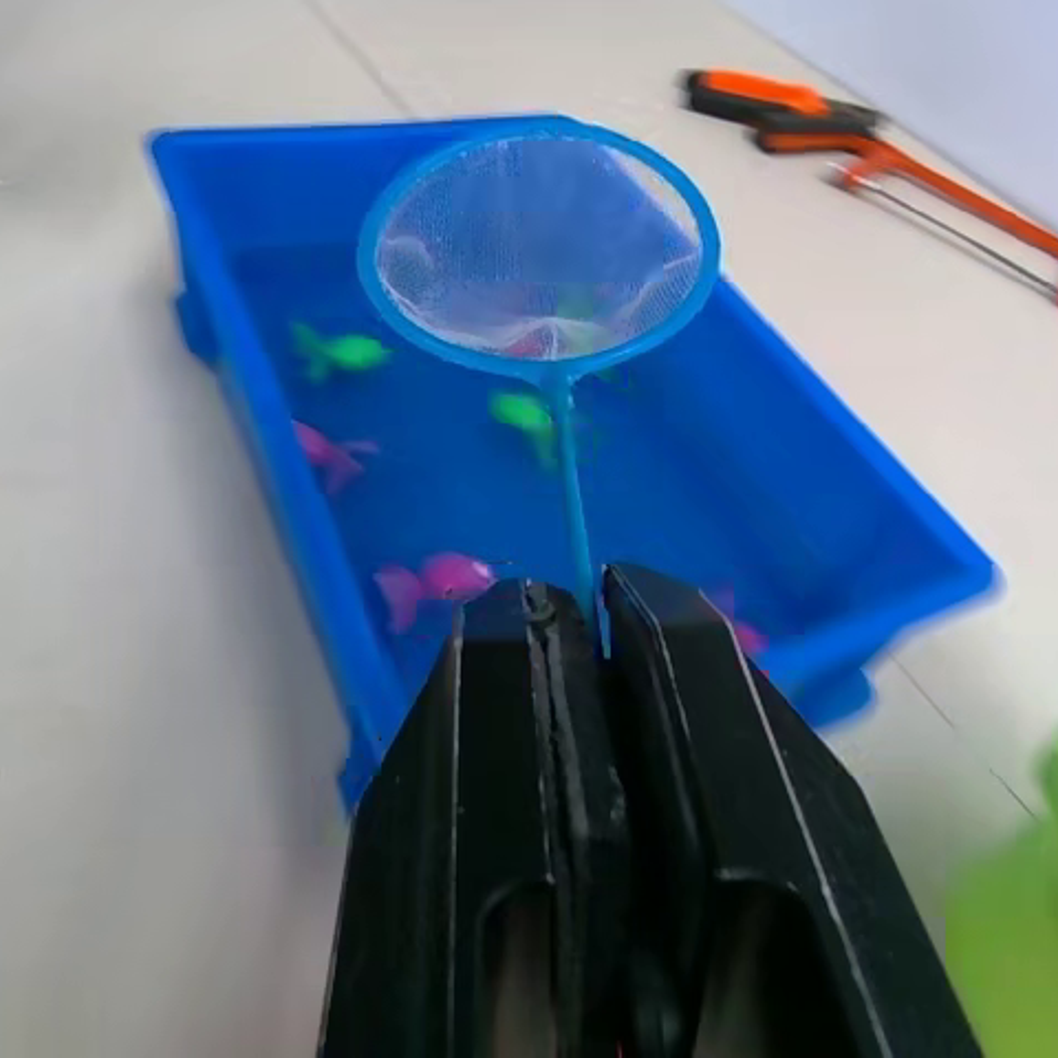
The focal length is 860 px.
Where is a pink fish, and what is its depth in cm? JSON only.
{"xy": [450, 578], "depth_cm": 28.6}
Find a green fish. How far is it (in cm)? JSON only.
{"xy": [353, 362], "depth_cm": 34.4}
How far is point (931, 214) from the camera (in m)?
0.593
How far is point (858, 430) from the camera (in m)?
0.308
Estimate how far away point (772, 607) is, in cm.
30.9
